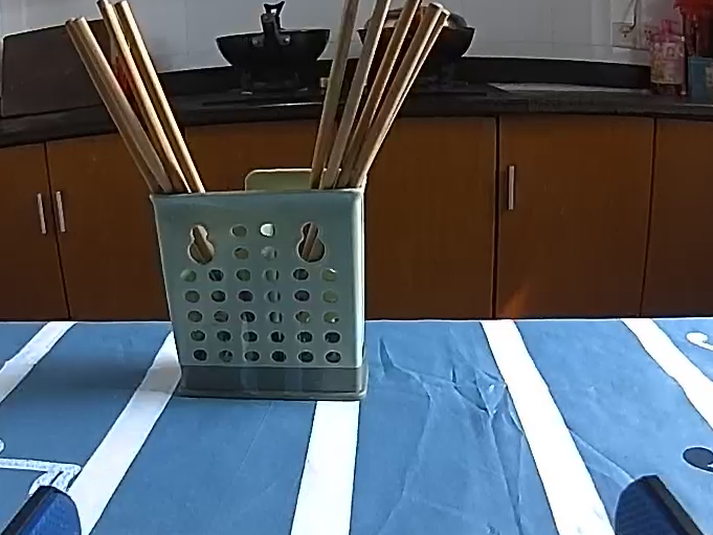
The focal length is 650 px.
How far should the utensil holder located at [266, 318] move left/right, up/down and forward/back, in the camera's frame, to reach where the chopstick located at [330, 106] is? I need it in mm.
right: 43 millimetres, up: 119 millimetres, back: 64 millimetres
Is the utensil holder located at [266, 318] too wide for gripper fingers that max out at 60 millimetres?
yes
